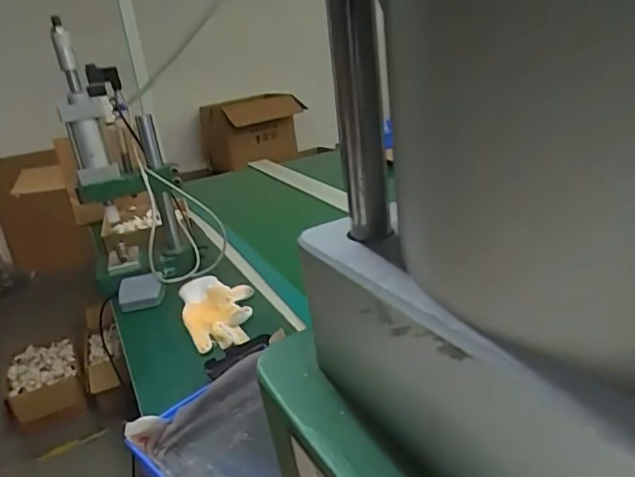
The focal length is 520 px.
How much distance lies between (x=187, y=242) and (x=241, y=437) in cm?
58.5

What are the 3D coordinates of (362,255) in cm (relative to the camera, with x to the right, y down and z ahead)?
(0.9, 0.3, 10.6)

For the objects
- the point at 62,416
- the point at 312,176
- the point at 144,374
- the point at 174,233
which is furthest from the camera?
the point at 62,416

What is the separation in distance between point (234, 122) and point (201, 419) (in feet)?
7.956

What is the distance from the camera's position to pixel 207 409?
0.644 meters

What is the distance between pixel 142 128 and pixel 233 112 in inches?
73.96

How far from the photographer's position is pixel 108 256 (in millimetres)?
1074

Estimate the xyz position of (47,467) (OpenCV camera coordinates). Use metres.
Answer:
(-0.919, 0.779, 1.779)

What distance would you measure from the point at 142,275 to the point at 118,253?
0.105 meters

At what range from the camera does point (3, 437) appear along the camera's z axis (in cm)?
182.6

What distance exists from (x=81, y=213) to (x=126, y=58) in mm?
643

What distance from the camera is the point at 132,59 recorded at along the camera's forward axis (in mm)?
1728

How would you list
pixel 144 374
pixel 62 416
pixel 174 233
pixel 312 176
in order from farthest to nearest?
pixel 62 416
pixel 312 176
pixel 174 233
pixel 144 374

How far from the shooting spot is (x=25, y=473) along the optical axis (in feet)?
5.835

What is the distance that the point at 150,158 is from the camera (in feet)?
3.349

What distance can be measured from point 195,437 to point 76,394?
4.765 ft

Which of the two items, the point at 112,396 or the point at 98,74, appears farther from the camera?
the point at 112,396

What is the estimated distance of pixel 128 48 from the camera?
5.630 feet

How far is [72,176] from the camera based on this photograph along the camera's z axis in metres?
1.418

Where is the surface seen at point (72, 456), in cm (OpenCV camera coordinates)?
(-83.2, 74.0, 177.8)

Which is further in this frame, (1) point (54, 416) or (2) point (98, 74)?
(1) point (54, 416)

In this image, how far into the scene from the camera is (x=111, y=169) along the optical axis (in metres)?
0.984

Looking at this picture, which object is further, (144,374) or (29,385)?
(29,385)
